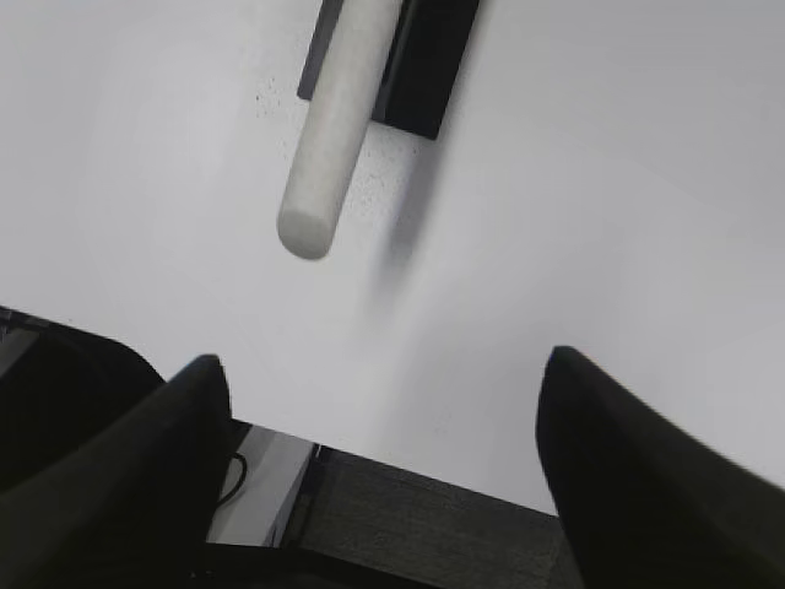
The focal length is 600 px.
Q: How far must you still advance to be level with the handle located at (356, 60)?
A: Roughly 9.5 cm.
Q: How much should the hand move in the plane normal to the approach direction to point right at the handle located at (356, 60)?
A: Left: 0.8 cm, then up: 5.6 cm.
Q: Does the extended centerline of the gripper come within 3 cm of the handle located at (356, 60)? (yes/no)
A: No
